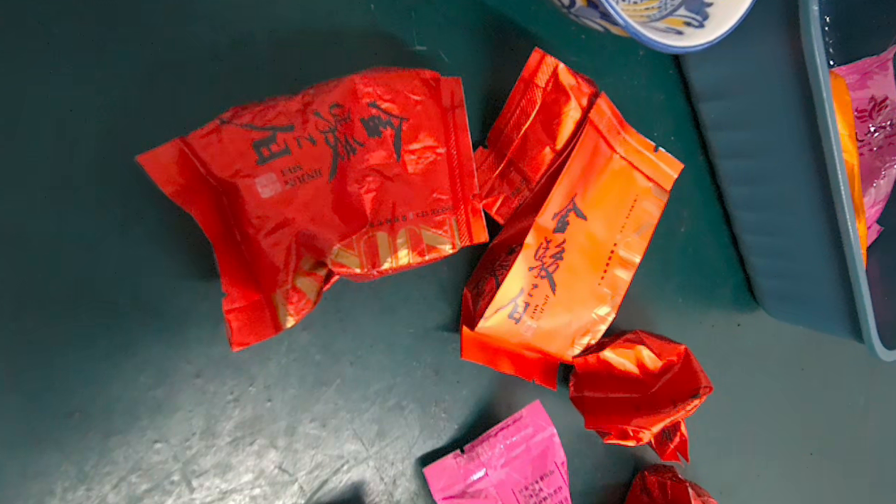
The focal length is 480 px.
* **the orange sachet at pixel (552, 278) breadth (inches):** 2.1
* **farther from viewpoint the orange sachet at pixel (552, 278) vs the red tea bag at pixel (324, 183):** orange sachet
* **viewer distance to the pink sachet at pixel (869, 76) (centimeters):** 28.1
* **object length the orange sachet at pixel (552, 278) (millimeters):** 99
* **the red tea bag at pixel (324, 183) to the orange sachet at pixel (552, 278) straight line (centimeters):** 8.7
